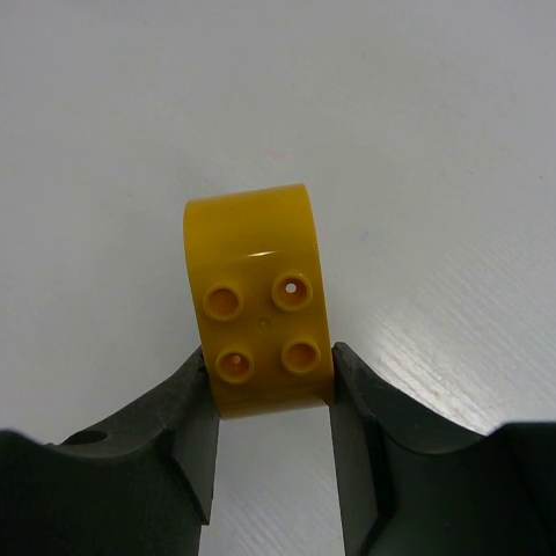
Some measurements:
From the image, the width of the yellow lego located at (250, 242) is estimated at 3.2 centimetres.
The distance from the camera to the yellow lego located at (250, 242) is 11.1 centimetres.
